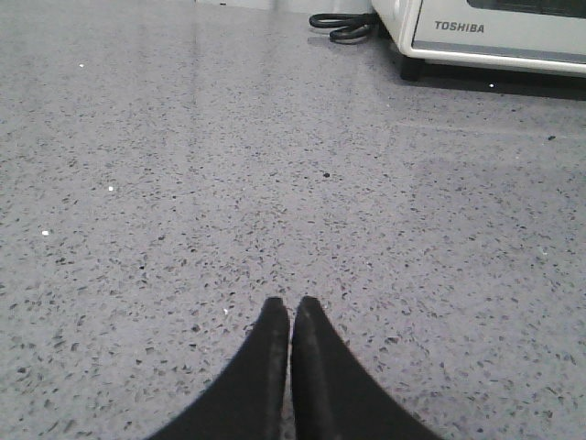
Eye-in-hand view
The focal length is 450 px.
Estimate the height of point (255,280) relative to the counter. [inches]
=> It's 0in up.
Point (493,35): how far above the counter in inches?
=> Its height is 2in.
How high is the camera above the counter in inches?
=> The camera is at 5in.
